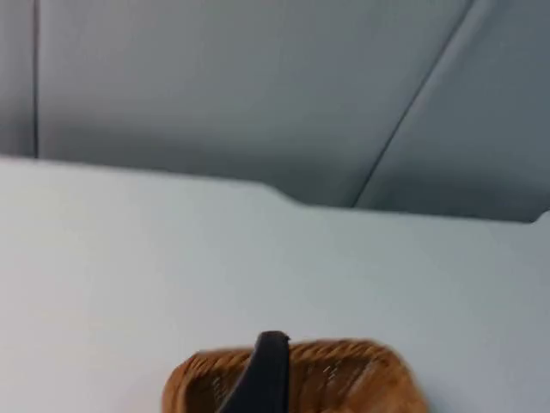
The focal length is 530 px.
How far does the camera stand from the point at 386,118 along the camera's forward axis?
2.101ft

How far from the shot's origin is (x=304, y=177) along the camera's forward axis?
0.69 m

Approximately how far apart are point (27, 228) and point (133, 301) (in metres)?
0.12

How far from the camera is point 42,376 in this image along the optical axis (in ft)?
1.35

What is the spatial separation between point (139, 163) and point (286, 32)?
9.23 inches

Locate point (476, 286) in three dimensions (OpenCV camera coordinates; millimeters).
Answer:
(229, 81, 612)

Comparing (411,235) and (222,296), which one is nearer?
(222,296)

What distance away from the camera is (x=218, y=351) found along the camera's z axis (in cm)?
39.1

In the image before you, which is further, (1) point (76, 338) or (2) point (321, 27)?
(2) point (321, 27)

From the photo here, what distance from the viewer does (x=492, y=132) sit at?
2.243ft

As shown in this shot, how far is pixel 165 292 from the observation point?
1.602 ft

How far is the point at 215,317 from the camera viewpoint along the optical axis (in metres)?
0.48

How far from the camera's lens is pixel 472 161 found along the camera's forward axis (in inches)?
28.16

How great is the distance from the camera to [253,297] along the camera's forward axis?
1.681ft

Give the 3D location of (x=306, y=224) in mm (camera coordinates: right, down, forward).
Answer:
(32, 9, 601)

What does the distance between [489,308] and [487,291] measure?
26mm

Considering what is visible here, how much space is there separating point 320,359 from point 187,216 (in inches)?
8.91

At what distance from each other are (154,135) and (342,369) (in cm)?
34.6

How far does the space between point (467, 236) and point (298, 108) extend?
10.60 inches

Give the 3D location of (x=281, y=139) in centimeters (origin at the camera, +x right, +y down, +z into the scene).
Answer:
(0.4, -9.3, 64.1)

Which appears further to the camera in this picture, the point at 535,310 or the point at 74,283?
the point at 535,310
